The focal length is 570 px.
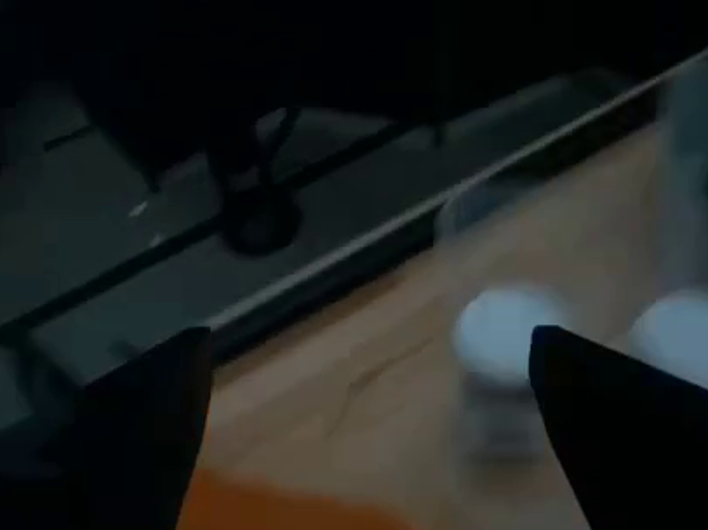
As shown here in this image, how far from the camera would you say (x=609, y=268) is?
40.0 cm

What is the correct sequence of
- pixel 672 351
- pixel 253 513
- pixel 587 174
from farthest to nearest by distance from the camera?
pixel 587 174 → pixel 253 513 → pixel 672 351

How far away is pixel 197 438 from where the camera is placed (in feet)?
0.312

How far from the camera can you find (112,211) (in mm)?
1787

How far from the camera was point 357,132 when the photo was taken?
1.865 metres

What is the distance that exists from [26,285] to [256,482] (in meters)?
1.588

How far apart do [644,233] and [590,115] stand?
129 millimetres

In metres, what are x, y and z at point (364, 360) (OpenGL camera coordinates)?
(0.007, -0.064, -0.380)

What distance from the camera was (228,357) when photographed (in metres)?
0.390

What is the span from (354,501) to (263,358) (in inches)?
4.56

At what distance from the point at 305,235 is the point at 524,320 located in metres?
1.379

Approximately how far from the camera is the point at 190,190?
1.796 m

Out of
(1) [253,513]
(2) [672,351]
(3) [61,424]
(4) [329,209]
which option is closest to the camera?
(3) [61,424]

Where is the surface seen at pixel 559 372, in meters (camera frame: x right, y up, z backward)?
(0.035, -0.019, -0.099)

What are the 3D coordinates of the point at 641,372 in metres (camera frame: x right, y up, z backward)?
(0.043, -0.016, -0.087)

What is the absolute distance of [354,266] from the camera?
16.25 inches

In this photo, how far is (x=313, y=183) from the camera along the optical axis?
1744mm

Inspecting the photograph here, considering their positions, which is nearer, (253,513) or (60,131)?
(253,513)

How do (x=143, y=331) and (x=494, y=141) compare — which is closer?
(x=143, y=331)

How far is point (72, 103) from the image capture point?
2.236m

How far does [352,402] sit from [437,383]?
0.056 m

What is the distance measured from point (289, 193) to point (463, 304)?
4.528ft

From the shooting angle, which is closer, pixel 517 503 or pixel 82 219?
pixel 517 503
